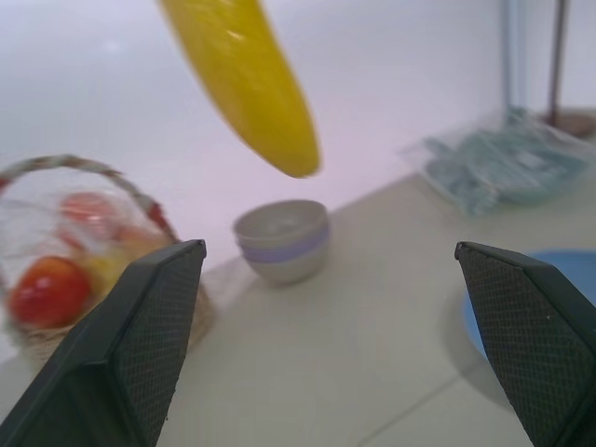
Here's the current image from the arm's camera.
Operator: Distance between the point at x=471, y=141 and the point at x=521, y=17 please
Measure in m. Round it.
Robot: Somewhere around 0.37 metres.
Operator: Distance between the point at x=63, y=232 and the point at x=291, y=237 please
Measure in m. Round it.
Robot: Somewhere around 0.25 metres.
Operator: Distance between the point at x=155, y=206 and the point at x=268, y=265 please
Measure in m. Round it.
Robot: Somewhere around 0.16 metres.
